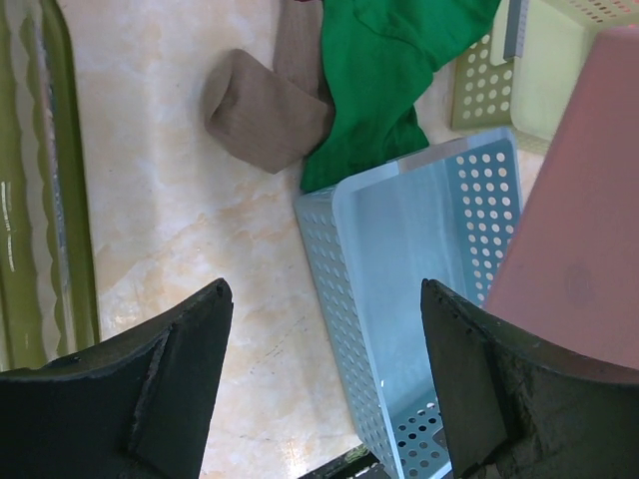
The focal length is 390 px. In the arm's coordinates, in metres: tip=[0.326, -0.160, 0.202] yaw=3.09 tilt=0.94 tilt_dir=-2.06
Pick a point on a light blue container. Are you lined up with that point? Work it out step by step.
Light blue container: at (433, 214)
Spot straight below the gripper: (212, 254)
Error right in the image ~ 0.242 m
Error up in the image ~ 0.034 m
Image right, in the arm's axes = (cos(yaw), sin(yaw)) = (cos(3.09), sin(3.09)) = (-0.999, 0.052)
Image up, in the arm's axes = (-sin(yaw), cos(yaw)) = (-0.052, -0.999)
Move = error right * image right + error up * image up = 0.242 * (-0.999, 0.052) + 0.034 * (-0.052, -0.999) = (-0.244, -0.021) m
Goal = tip + move = (0.326, -0.160) + (-0.244, -0.021) = (0.082, -0.181) m
Distance to move = sqrt((-0.244)**2 + (-0.021)**2) = 0.245 m
Lined up (within 0.02 m)? 0.245 >= 0.02, so no
